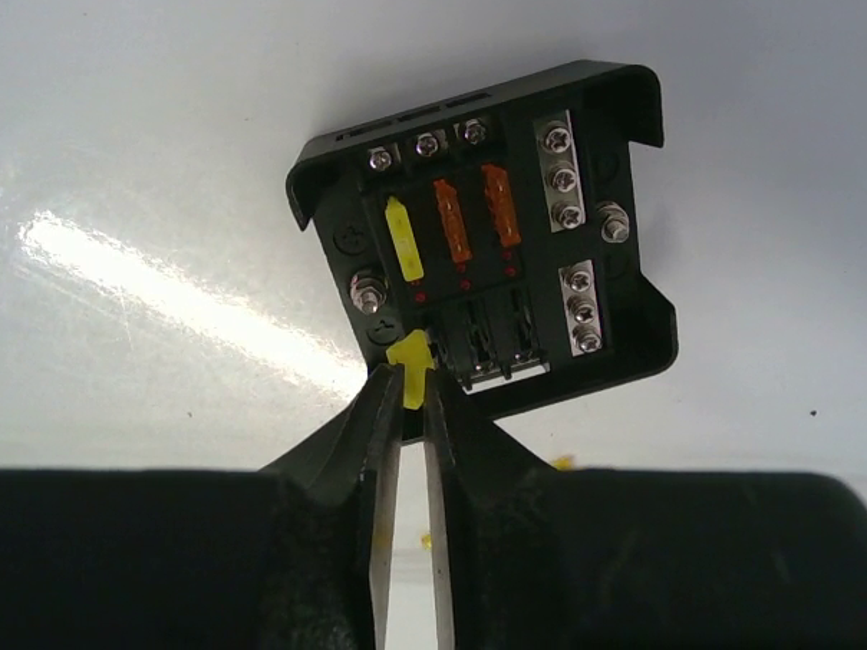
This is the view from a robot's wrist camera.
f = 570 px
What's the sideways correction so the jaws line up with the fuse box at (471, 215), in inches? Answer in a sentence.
The lateral offset of the fuse box at (471, 215) from the gripper fingertips is 0.7 in right.
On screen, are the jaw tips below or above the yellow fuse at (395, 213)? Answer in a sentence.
In the photo, the jaw tips are below the yellow fuse at (395, 213).
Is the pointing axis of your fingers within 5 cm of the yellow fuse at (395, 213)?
yes
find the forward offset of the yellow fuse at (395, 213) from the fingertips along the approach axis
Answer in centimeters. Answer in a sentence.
In the gripper's forward direction, the gap from the tips to the yellow fuse at (395, 213) measures 2.2 cm.
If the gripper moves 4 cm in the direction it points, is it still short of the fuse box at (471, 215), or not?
no
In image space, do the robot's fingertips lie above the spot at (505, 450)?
Yes.
